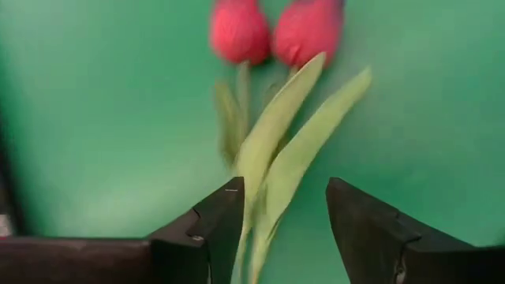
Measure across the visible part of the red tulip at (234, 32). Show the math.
Actual span ≈ 3.4 cm
Endpoints: (210, 32), (269, 32)
Apparent span = 269 − 210 = 59 px
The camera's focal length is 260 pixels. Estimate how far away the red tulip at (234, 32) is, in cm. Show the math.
Distance from the camera = focal length × actual span ÷ apparent span = 260 × 3.4 ÷ 59 = 15.0 cm
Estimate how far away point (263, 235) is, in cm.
15.5
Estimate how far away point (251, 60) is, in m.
0.154
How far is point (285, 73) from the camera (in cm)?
16.0
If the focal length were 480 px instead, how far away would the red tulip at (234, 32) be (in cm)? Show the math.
Distance from the camera = focal length × actual span ÷ apparent span = 480 × 3.4 ÷ 59 = 27.7 cm
